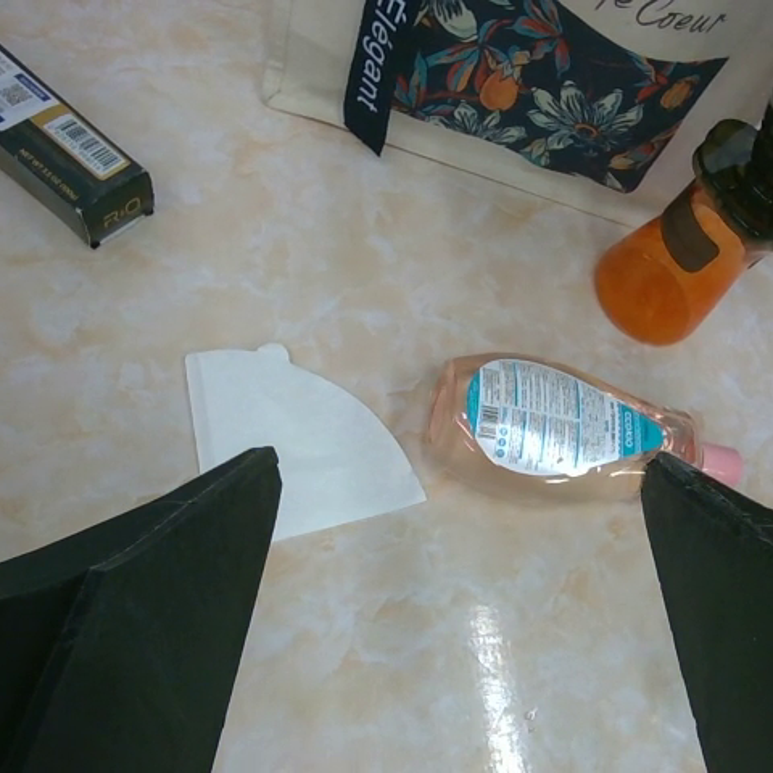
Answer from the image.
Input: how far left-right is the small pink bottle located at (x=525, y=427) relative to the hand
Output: Right by 4 cm.
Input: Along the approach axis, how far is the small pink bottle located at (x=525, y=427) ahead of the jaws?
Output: ~13 cm.
